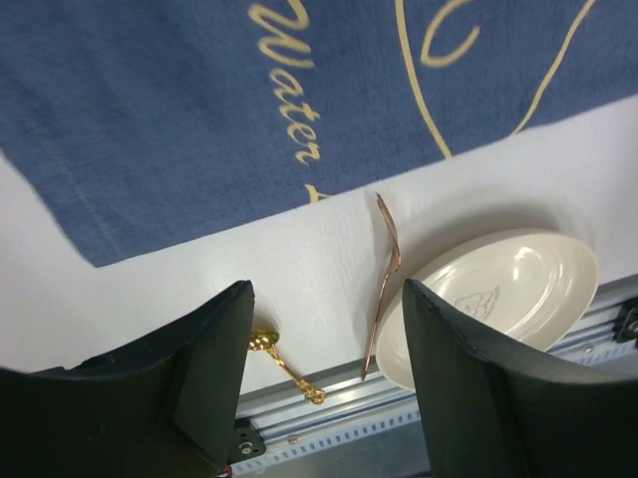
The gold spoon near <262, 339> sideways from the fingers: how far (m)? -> left by 0.050 m
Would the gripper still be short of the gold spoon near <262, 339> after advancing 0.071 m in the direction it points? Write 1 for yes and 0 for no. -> 0
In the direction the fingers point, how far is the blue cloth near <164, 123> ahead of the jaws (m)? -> 0.088 m
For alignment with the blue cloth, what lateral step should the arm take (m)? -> left by 0.082 m
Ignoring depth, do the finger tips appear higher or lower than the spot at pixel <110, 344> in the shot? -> higher
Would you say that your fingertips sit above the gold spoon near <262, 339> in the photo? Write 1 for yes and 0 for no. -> 1
